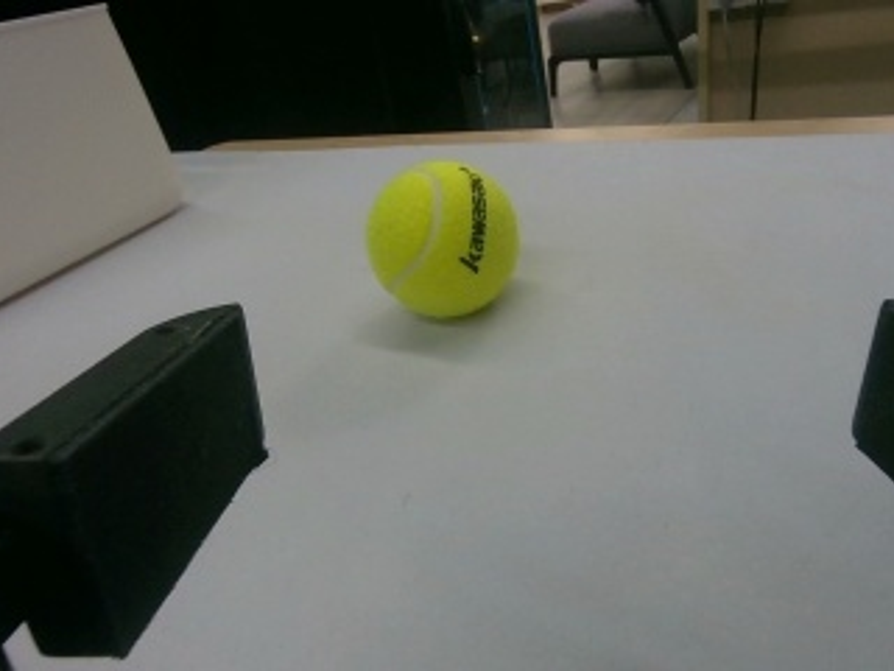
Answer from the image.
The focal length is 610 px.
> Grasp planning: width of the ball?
Maybe 62 mm.
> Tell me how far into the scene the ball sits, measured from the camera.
Roughly 236 mm from the viewpoint.
